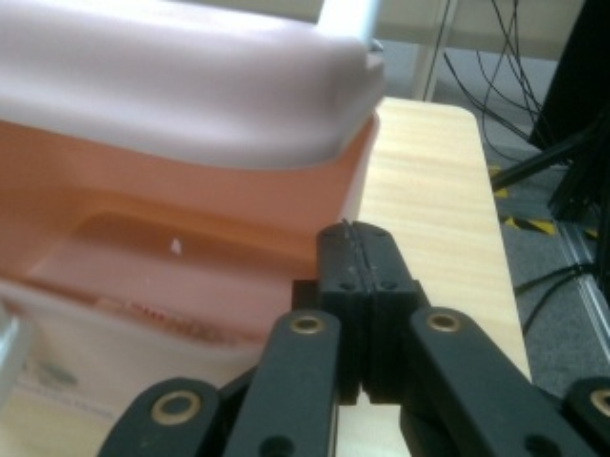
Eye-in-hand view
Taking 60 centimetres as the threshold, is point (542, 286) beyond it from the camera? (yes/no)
Yes
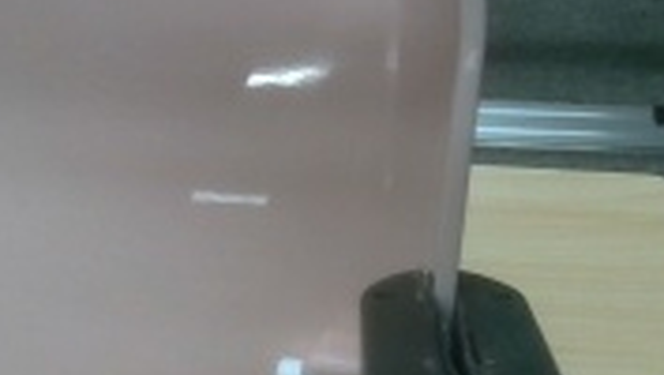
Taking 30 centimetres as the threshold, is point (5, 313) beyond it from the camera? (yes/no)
No
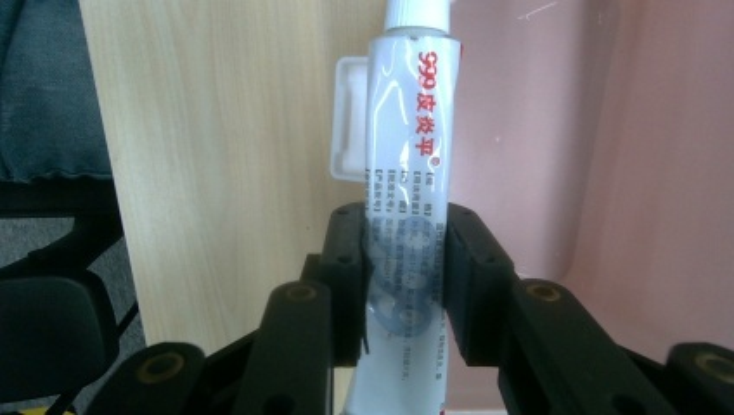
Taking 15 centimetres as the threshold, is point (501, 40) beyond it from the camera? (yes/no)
Yes
